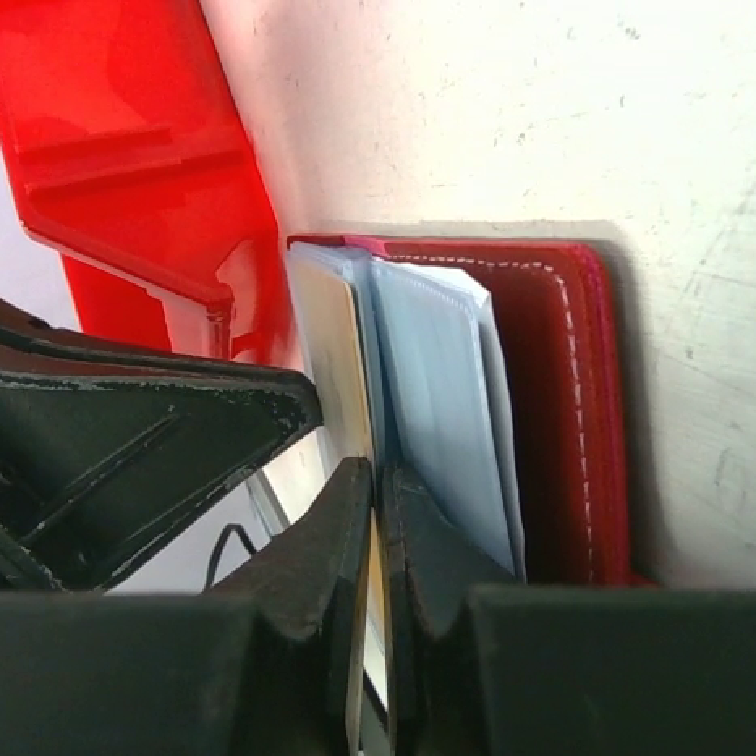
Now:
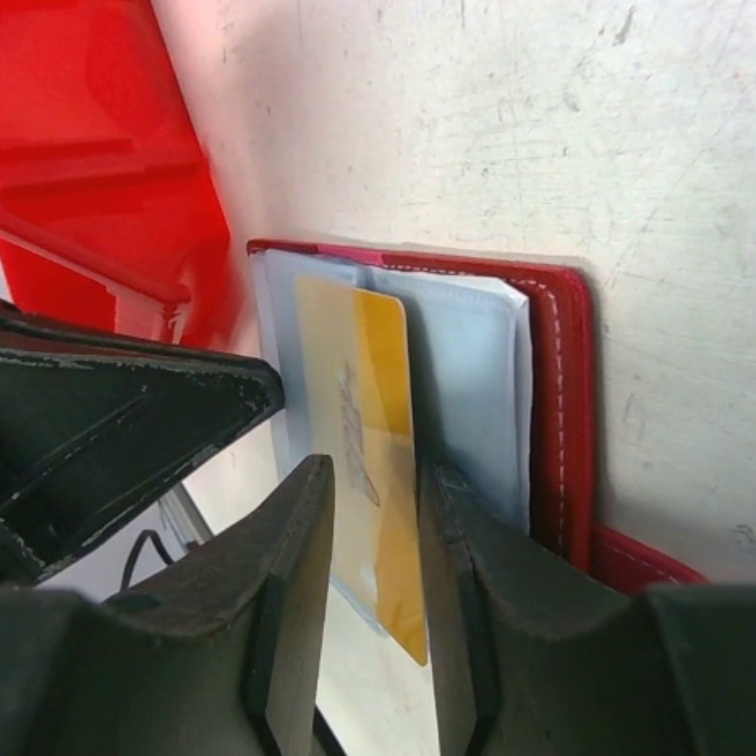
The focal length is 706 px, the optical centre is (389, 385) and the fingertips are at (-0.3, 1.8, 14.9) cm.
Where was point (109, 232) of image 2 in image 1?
[147, 231]
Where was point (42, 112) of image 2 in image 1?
[75, 106]
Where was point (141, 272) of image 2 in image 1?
[183, 273]
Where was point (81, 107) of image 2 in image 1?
[108, 98]
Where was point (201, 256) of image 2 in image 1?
[253, 252]
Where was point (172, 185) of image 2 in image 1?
[214, 176]
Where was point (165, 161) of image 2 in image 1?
[204, 150]
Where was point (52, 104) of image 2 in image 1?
[85, 97]
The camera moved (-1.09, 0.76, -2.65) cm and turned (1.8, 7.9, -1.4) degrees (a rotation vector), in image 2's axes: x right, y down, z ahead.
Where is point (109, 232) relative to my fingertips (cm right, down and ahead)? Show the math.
Match in image 1: (147, 231)
Lens distortion: small
Without the rotation = (147, 231) rotated by (-1.8, -7.9, 1.4) degrees = (38, 238)
Parallax in x = 38 - 109 = -71 px
Pixels from centre = 38 - 389 = -351 px
Depth = (focal length × move right - pixels from centre × move ahead) / parallax = (706 × (-1.09) - (-351) × (-2.65)) / (-71) = (-769.54 - 930.15) / (-71) = -1699.69 / (-71) = 23.9 cm
Right of the camera = (x - centre x) × depth / focal length = (109 - 389) × 23.9 / 706 = -9.5 cm
Down from the camera = (y - centre y) × depth / focal length = (232 - 385) × 23.9 / 706 = -5.2 cm
Offset = (right, down, depth) - fingertips = (-9.5, -5.2, 23.9) - (-0.3, 1.8, 14.9) = (-9.2, -7.0, 9.0) cm
Between the fingers? no
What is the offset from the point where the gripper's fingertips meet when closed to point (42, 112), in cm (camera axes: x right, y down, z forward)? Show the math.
Match in image 1: (75, 106)
Lens distortion: small
Without the rotation = (75, 106) rotated by (-1.8, -7.9, 1.4) degrees = (-38, 102)
Parallax in x = -38 - 42 = -80 px
Pixels from centre = -38 - 389 = -427 px
Depth = (focal length × move right - pixels from centre × move ahead) / parallax = (706 × (-1.09) - (-427) × (-2.65)) / (-80) = (-769.54 - 1131.55) / (-80) = -1901.09 / (-80) = 23.8 cm
Right of the camera = (x - centre x) × depth / focal length = (42 - 389) × 23.8 / 706 = -11.7 cm
Down from the camera = (y - centre y) × depth / focal length = (112 - 385) × 23.8 / 706 = -9.2 cm
Offset = (right, down, depth) - fingertips = (-11.7, -9.2, 23.8) - (-0.3, 1.8, 14.9) = (-11.4, -11.0, 8.9) cm
Between the fingers? no
